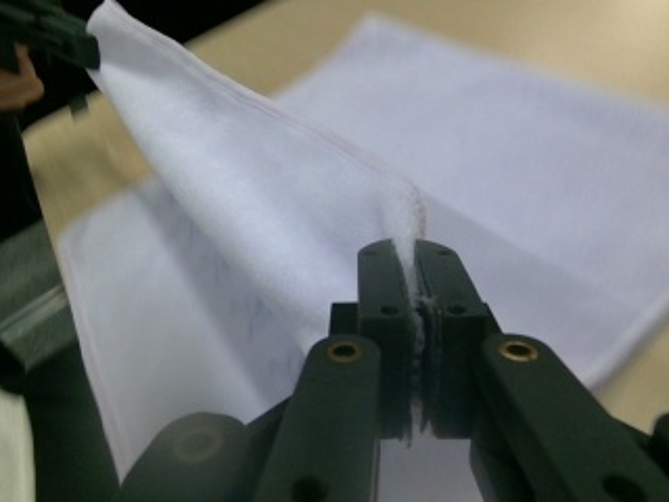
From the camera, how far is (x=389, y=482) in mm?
200

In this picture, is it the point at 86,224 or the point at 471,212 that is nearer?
the point at 471,212

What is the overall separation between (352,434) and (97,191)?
442 mm

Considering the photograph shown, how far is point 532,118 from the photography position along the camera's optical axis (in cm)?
32.8

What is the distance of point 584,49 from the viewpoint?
1.205ft

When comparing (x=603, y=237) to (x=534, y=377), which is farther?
(x=603, y=237)

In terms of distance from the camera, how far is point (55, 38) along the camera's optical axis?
1.059ft

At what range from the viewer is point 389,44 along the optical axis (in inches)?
18.34

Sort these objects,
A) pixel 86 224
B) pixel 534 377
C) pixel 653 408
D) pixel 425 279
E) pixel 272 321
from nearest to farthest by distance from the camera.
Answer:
pixel 534 377 < pixel 425 279 < pixel 653 408 < pixel 272 321 < pixel 86 224

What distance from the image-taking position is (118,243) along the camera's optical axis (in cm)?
36.7

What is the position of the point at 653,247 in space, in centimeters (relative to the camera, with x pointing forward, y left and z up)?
(23.3, -17.2, 0.2)

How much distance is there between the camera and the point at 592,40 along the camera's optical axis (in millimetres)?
372

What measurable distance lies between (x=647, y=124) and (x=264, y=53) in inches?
16.12

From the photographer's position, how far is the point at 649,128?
289 millimetres

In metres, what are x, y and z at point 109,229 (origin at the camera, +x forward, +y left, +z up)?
(0.383, 0.183, 0.018)

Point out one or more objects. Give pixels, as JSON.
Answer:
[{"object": "cloth", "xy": [412, 252]}]

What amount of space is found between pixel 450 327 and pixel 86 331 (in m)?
0.30

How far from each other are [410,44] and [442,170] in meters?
0.20
